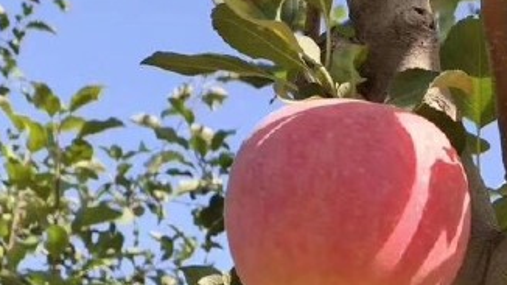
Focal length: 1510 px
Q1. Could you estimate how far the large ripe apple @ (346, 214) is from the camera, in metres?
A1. 0.530 m

